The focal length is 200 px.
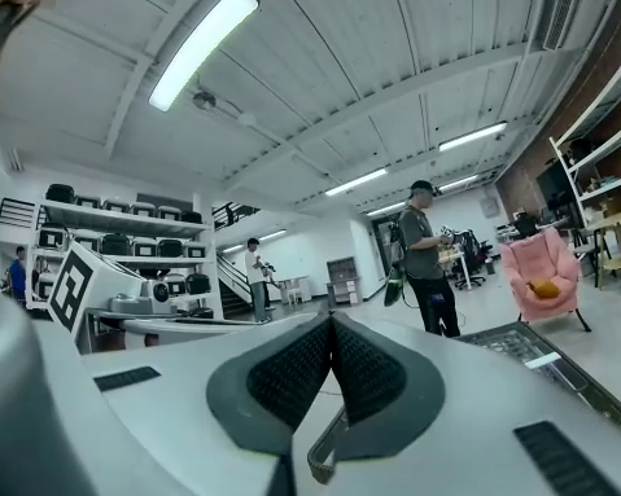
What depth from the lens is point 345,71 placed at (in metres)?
1.52

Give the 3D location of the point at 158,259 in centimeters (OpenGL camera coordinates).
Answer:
(-168.6, -17.9, -194.5)

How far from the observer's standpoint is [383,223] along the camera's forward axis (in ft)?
18.27

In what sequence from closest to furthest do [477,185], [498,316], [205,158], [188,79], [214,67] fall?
[188,79] < [214,67] < [498,316] < [205,158] < [477,185]

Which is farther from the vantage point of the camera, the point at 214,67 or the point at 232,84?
the point at 232,84

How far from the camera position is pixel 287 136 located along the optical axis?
2.48 metres

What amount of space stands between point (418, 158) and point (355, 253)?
2720mm

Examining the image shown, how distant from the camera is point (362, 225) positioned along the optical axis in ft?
18.02

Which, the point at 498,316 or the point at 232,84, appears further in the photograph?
the point at 498,316

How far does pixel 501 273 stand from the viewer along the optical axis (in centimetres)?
329.1

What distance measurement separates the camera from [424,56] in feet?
4.11

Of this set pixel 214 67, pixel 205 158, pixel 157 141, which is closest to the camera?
pixel 214 67

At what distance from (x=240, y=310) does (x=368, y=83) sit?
5.72 meters

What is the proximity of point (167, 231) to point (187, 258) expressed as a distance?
0.52 metres

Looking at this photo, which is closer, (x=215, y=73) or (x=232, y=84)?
(x=215, y=73)

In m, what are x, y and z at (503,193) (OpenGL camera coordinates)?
(5.769, 1.421, -4.106)

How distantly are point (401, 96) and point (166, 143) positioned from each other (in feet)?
9.99

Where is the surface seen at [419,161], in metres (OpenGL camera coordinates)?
(2.215, 1.728, -3.355)

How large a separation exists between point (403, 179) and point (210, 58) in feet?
15.71

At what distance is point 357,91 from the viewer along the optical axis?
1791 millimetres

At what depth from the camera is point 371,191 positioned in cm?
493.3

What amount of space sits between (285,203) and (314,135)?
97.56 inches

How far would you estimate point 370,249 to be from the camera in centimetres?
558.1
